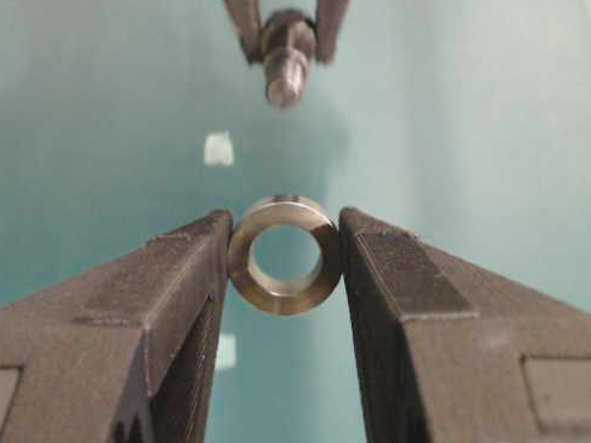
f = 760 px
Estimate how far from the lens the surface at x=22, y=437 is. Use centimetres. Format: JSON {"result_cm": 6.9}
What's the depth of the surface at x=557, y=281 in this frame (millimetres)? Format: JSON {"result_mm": 244}
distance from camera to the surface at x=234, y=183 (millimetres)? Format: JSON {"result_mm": 255}
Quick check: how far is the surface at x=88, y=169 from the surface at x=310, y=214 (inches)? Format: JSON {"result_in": 4.7}
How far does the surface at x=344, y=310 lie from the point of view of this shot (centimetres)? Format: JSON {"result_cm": 23.3}
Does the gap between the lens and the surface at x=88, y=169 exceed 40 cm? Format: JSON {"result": false}
